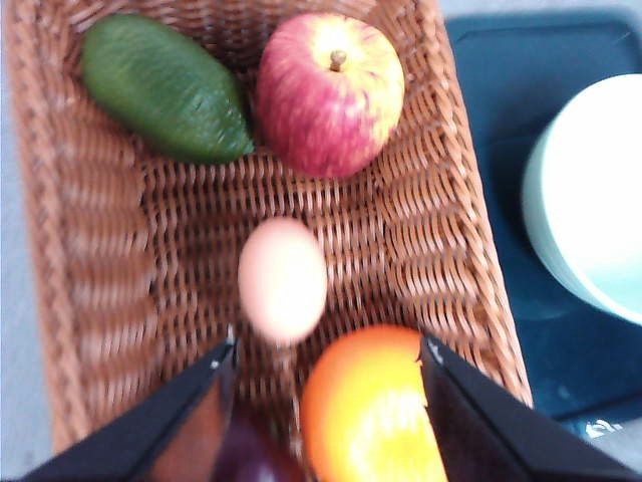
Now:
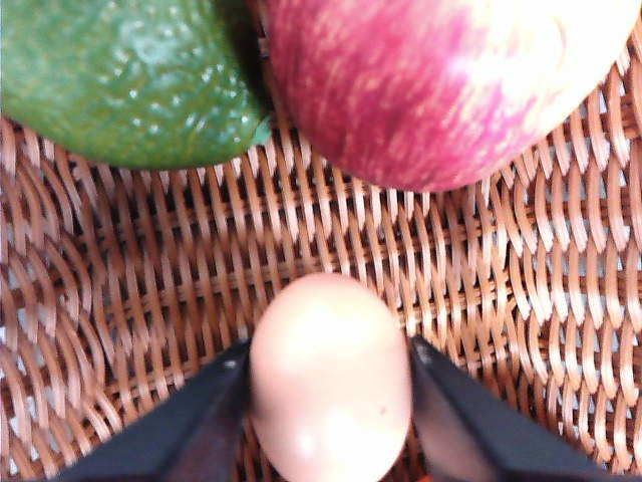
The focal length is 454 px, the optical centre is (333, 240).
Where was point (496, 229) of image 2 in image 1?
[376, 213]
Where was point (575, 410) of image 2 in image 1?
[421, 311]
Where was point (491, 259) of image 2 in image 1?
[375, 230]
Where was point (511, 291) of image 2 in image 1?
[387, 249]
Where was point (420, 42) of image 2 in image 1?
[314, 95]
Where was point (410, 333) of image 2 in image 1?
[329, 270]
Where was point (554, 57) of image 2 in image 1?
[365, 104]
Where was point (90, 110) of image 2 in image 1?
[178, 122]
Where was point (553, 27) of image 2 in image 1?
[363, 93]
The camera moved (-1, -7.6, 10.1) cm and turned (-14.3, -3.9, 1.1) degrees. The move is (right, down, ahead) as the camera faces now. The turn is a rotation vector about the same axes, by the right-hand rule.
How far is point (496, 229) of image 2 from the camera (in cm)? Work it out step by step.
Same point in image 1: (376, 213)
Lens distortion: small
Corrected for the turn = (376, 213) rotated by (14.3, 3.9, -1.1) degrees = (409, 93)
Parallax in y = 93 - 229 = -136 px
Pixels from centre = 93 - 240 = -147 px
Depth = (focal length * move down - pixels from centre * move ahead) / parallax = (454 * (-7.6) - (-147) * 10.1) / (-136) = (-3450.4 - (-1484.7)) / (-136) = -1965.7 / (-136) = 14.5 cm
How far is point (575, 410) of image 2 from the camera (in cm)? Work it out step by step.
Same point in image 1: (421, 311)
Lens distortion: small
Corrected for the turn = (421, 311) rotated by (14.3, 3.9, -1.1) degrees = (453, 195)
Parallax in y = 195 - 410 = -215 px
Pixels from centre = 195 - 240 = -45 px
Depth = (focal length * move down - pixels from centre * move ahead) / parallax = (454 * (-7.6) - (-45) * 10.1) / (-215) = (-3450.4 - (-454.5)) / (-215) = -2995.9 / (-215) = 13.9 cm
